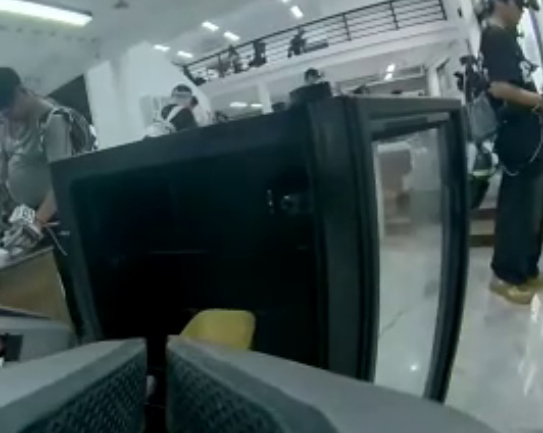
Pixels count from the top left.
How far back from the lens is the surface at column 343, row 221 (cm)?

28.5

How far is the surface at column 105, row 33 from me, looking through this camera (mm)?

3298

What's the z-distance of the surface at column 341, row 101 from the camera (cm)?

25.3

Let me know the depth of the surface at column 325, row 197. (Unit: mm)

289

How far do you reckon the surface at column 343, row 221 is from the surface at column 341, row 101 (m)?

0.101

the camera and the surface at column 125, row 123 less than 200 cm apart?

No.

